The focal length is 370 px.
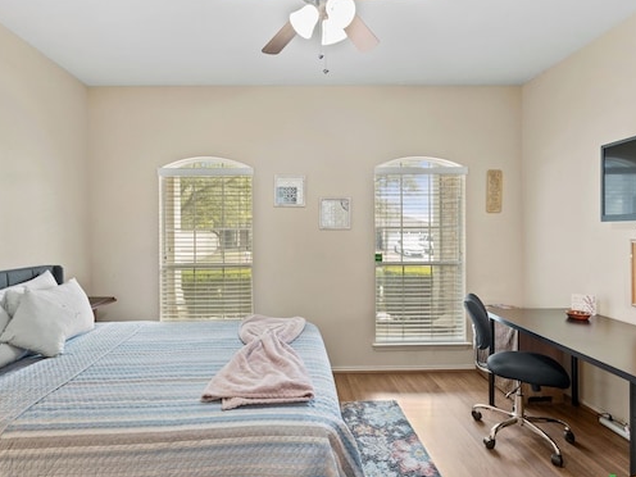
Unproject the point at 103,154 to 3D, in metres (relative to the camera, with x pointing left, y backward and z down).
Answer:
(2.18, -3.66, -0.85)

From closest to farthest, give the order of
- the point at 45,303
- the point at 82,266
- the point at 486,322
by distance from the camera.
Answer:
the point at 45,303, the point at 486,322, the point at 82,266

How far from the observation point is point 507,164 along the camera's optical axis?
3.88 m

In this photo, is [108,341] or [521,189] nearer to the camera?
[108,341]

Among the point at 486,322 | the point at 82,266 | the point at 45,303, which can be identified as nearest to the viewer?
the point at 45,303

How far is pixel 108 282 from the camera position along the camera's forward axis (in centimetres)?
367

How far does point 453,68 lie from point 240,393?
129 inches

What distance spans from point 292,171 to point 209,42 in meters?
1.36

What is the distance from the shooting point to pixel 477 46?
3.03 meters

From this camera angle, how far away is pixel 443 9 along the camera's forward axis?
2496 mm

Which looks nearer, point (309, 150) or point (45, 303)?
point (45, 303)

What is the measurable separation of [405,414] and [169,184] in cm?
303

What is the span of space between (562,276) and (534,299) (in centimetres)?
48

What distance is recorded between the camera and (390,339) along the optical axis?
12.6 feet

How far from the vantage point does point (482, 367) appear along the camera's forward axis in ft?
9.23

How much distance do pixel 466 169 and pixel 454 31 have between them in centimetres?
143

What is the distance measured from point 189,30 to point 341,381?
325cm

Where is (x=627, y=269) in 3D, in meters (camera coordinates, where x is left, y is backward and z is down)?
(-2.18, -2.69, 0.22)

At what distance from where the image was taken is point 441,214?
3.89 m

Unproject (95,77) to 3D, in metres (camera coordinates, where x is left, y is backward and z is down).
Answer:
(2.11, -3.43, -1.53)

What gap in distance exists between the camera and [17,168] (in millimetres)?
2720

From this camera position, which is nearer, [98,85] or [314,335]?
[314,335]

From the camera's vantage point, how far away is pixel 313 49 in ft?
9.71
